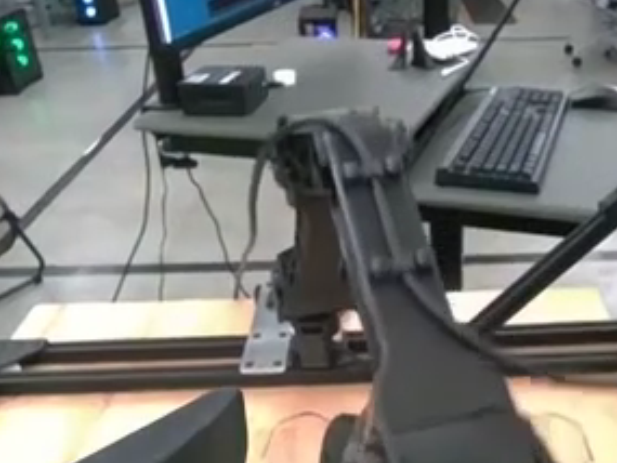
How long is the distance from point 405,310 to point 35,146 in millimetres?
4168

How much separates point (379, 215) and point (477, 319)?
0.402 metres

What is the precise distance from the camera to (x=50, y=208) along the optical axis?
3.391 metres

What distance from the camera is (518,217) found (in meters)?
0.993

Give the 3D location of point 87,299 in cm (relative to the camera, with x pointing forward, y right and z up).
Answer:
(264.9, -77.9, -25.2)

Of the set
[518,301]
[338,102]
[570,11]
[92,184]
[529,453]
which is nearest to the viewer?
[529,453]

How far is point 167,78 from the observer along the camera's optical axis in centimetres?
117.7

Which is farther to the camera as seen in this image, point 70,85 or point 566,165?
point 70,85

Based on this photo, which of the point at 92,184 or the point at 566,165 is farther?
the point at 92,184

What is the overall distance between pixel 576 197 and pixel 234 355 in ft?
1.773

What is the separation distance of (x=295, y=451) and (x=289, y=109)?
26.45 inches

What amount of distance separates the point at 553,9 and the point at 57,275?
13.544ft

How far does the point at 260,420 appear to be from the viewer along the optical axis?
74.0 centimetres

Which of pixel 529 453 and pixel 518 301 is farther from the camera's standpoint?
pixel 518 301

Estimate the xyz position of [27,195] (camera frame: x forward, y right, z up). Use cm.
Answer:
(356.6, -130.9, 15.8)

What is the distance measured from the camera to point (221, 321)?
0.906m

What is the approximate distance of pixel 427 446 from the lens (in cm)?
30.7

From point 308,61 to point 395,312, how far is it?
1.194 meters

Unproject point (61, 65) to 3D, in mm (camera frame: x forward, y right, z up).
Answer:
(5684, -1812, 1224)

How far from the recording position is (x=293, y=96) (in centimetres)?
127.7

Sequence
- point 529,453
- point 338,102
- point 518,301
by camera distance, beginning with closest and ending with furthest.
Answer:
1. point 529,453
2. point 518,301
3. point 338,102

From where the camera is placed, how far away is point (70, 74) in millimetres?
5503

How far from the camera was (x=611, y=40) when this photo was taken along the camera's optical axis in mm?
4792
